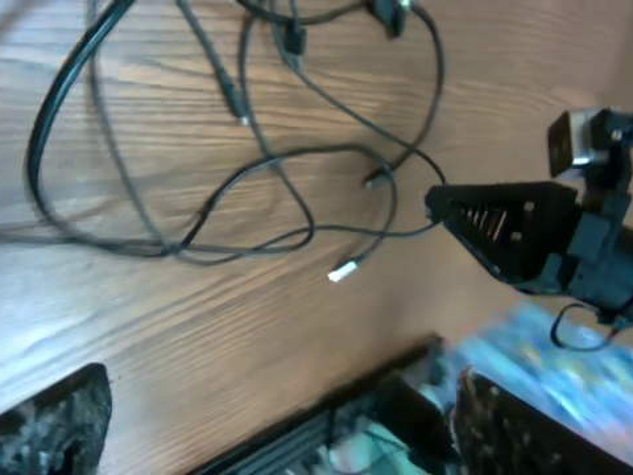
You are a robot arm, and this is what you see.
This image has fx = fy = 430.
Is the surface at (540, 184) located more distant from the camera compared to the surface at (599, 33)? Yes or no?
No
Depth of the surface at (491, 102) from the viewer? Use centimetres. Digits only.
54.1
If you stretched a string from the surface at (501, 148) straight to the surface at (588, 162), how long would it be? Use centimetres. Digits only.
32.8
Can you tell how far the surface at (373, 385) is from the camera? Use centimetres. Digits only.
54.9
